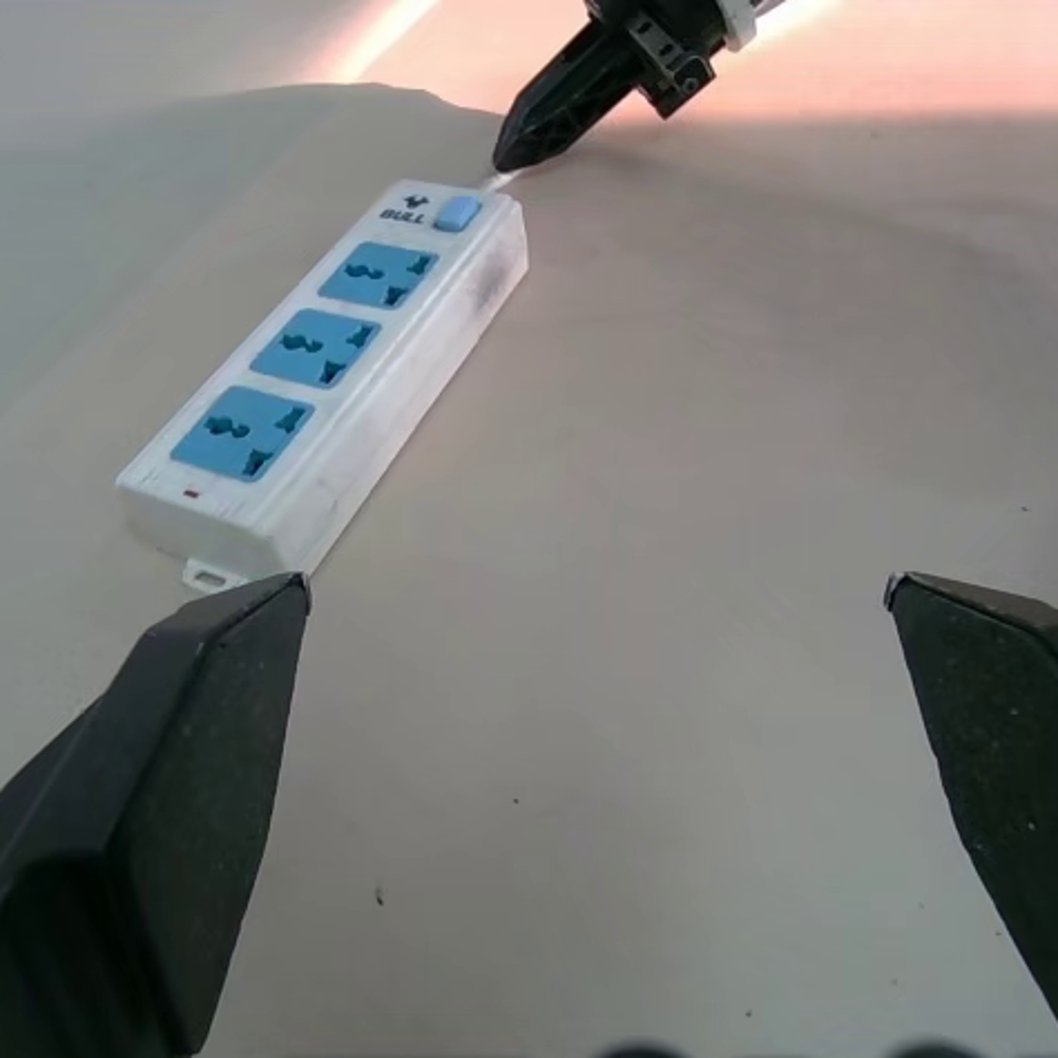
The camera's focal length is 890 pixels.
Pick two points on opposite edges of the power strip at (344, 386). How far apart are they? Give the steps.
Actual size ≈ 6.2 cm
Endpoints: (271, 318), (403, 441)
Size in pixels = √((403 - 271)² + (441 - 318)²) = 180 px
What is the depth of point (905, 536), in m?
0.25
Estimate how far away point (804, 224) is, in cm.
35.3
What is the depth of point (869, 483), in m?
0.27
